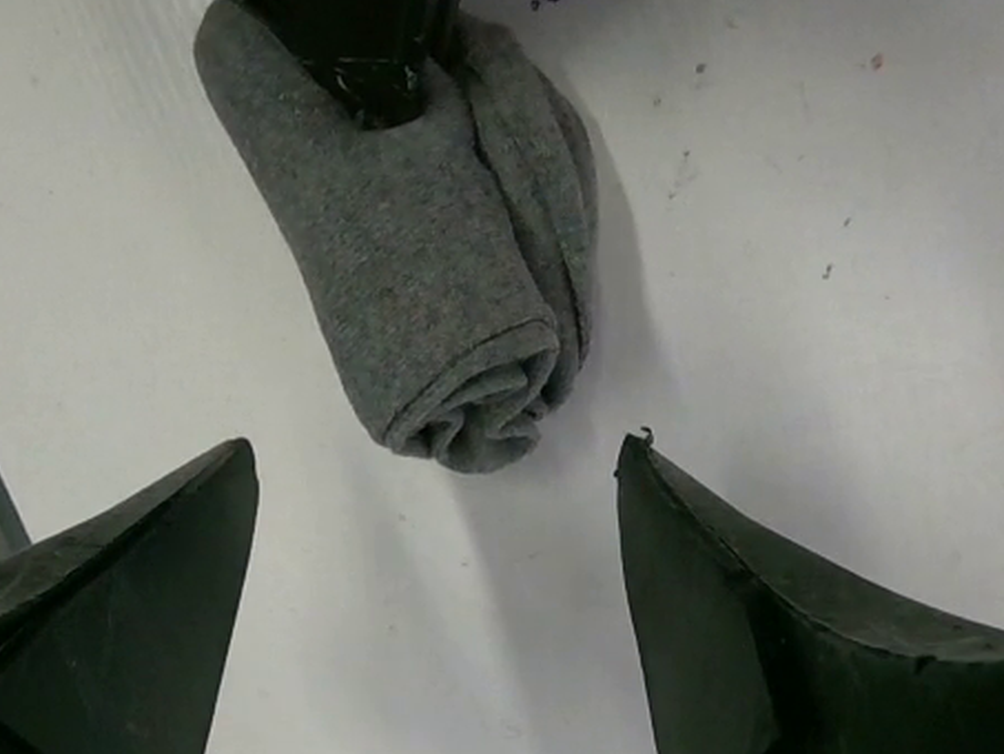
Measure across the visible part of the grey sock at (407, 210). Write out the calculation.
Physical size ≈ 6.2 cm
Edges: (298, 261), (583, 129)
Size in pixels = sqrt((583 - 298)^2 + (261 - 129)^2) = 314 px
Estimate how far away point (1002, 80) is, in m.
0.16
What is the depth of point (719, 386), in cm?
18.3
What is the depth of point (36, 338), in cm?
22.4
